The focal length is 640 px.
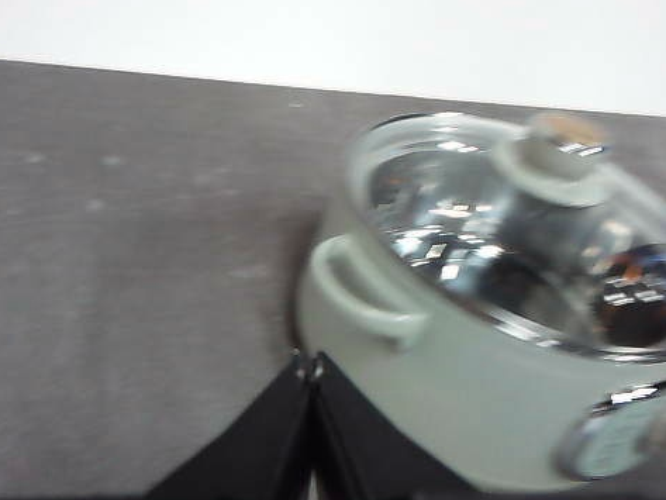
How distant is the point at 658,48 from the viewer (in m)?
0.979

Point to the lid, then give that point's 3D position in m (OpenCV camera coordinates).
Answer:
(511, 245), at (0.140, -0.003, 0.509)

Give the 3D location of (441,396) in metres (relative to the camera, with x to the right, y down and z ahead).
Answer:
(0.057, 0.077, 0.338)

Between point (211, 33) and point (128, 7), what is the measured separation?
0.096 metres

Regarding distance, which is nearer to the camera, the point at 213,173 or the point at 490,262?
the point at 490,262

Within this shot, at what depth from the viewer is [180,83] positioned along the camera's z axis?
73.8 centimetres

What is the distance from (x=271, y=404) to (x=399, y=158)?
1.188ft

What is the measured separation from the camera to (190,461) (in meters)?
0.087

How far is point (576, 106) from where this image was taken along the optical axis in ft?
3.281

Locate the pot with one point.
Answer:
[441,392]

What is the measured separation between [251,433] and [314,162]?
58.4cm

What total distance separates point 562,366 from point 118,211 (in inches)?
14.39

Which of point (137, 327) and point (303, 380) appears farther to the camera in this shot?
point (137, 327)

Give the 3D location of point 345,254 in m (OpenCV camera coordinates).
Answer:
(0.007, 0.002, 0.354)

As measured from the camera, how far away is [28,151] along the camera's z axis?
558mm

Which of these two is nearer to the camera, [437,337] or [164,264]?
[437,337]

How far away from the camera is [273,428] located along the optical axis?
9.6cm

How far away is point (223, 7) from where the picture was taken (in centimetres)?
72.4

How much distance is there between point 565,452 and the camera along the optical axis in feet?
1.130
